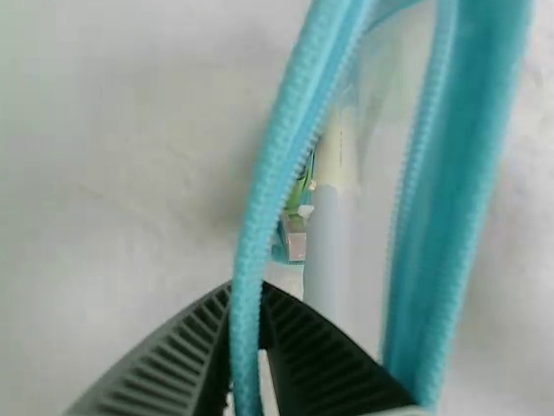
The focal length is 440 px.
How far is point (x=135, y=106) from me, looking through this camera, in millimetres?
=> 310 mm
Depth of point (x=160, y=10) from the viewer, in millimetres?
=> 310 mm
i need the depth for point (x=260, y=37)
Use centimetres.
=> 30.2 cm
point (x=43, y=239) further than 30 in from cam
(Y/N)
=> N
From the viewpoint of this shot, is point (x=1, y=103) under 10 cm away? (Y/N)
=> N
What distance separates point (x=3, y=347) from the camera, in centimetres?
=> 31.3 cm
